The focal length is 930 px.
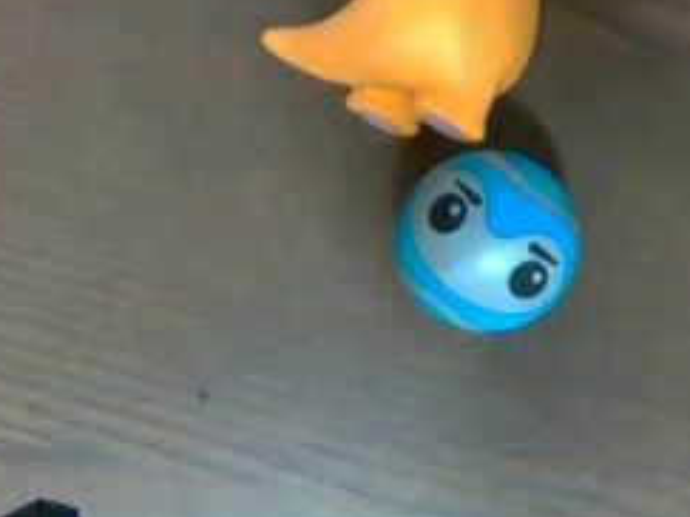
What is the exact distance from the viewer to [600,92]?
33.2 cm

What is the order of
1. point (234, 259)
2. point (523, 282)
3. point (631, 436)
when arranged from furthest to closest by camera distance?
1. point (234, 259)
2. point (631, 436)
3. point (523, 282)

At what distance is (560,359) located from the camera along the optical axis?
32.1cm

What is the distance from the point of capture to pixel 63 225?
342mm

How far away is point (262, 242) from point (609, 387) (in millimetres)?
133

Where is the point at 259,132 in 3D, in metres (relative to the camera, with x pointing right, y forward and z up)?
(-0.029, 0.341, 0.046)

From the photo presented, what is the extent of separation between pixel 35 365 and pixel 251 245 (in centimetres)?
8.2

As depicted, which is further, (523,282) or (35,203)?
(35,203)

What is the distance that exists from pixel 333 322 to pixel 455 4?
11.8cm

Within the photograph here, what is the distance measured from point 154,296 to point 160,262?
0.039 feet

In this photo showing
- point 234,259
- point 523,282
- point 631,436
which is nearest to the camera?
point 523,282

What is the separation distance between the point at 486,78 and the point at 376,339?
100mm

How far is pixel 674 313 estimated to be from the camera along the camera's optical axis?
31.9 cm

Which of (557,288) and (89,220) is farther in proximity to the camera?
(89,220)

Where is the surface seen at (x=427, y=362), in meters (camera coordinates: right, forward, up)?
(0.030, 0.325, -0.036)

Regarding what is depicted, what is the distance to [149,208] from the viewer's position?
0.340 m

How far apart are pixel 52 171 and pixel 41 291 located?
4.2 centimetres

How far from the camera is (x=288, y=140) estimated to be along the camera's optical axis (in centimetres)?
33.9

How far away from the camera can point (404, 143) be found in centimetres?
33.5

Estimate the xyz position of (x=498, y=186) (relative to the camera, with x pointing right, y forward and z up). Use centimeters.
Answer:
(4.6, 27.2, 2.2)

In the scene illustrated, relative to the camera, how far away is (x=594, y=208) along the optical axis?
0.326 m

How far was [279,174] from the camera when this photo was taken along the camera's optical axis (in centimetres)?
33.8

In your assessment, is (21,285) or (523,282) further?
(21,285)
